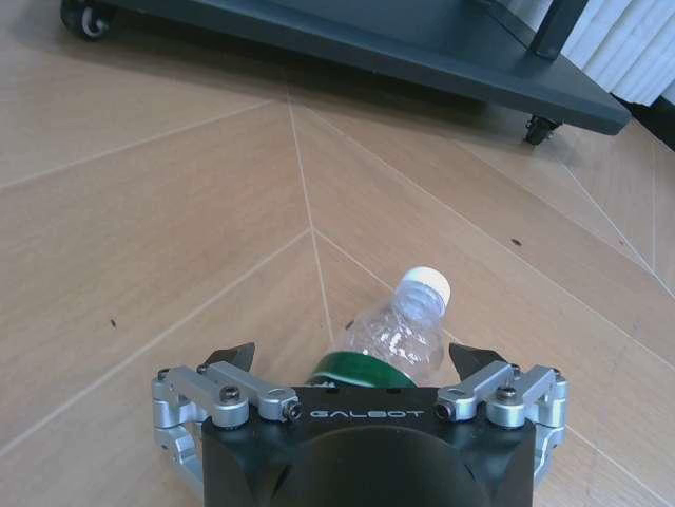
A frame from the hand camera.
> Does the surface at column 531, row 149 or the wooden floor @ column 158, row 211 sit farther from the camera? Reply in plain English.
The surface at column 531, row 149, by depth.
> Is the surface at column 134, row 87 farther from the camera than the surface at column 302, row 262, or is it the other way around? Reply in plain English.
The surface at column 134, row 87 is deeper.
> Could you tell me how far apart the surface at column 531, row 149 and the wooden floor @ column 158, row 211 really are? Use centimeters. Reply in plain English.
Estimated: 51 centimetres.
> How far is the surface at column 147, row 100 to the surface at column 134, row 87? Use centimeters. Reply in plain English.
Estimated: 2 centimetres.
